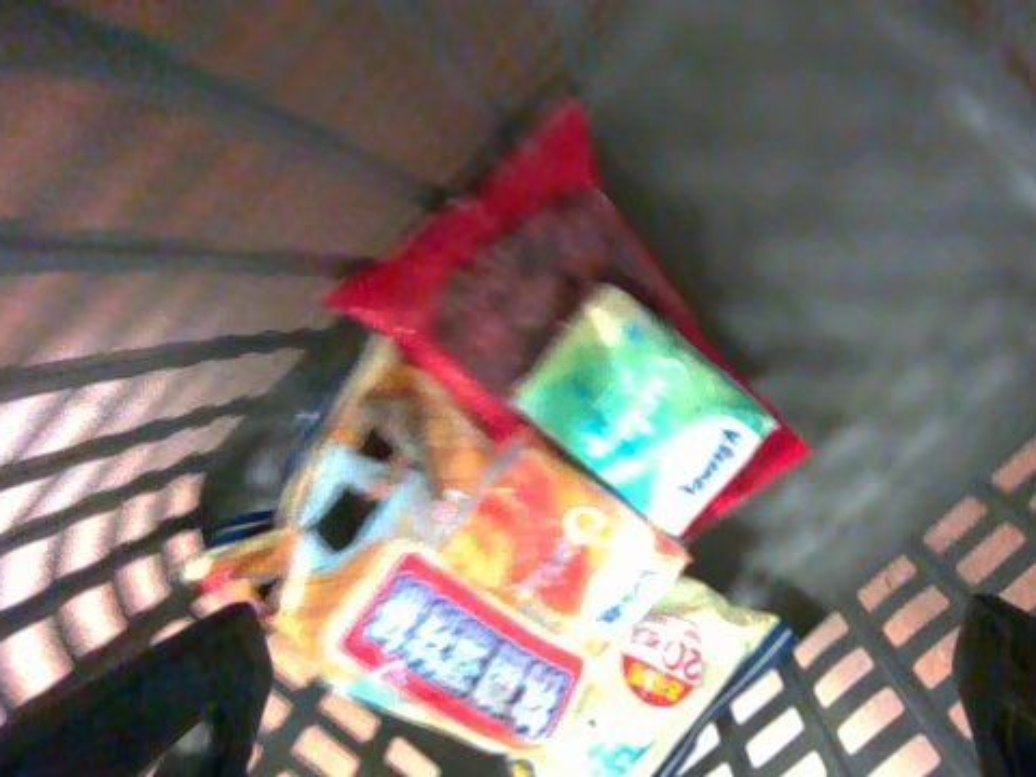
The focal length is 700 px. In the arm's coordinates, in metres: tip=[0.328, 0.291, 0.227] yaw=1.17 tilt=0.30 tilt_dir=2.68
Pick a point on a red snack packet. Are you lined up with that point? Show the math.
Red snack packet: pixel (473, 294)
Where the gripper would land: (606, 429)
Error right in the image: about -0.046 m
Error up in the image: about 0.042 m
Image right, in the arm's axes = (cos(yaw), sin(yaw)) = (cos(1.17), sin(1.17)) = (0.390, 0.921)
Image up, in the arm's axes = (-sin(yaw), cos(yaw)) = (-0.921, 0.390)
Move = error right * image right + error up * image up = -0.046 * (0.390, 0.921) + 0.042 * (-0.921, 0.390) = (-0.057, -0.026) m
New position = tip + move = (0.328, 0.291) + (-0.057, -0.026) = (0.271, 0.265) m
Length of the move = sqrt((-0.057)^2 + (-0.026)^2) = 0.063 m
Lined up (within 0.02 m)? 0.063 >= 0.02, so no
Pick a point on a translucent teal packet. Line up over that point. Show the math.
Translucent teal packet: pixel (646, 413)
Where the gripper would land: (606, 429)
Error right in the image: about 0.013 m
Error up in the image: about 0.005 m
Image right, in the arm's axes = (cos(yaw), sin(yaw)) = (cos(1.17), sin(1.17)) = (0.390, 0.921)
Image up, in the arm's axes = (-sin(yaw), cos(yaw)) = (-0.921, 0.390)
Move = error right * image right + error up * image up = 0.013 * (0.390, 0.921) + 0.005 * (-0.921, 0.390) = (0.000, 0.014) m
New position = tip + move = (0.328, 0.291) + (0.000, 0.014) = (0.328, 0.305) m
Length of the move = sqrt(0.000^2 + 0.014^2) = 0.014 m
Lined up already (within 0.02 m)? 0.014 < 0.02, so yes
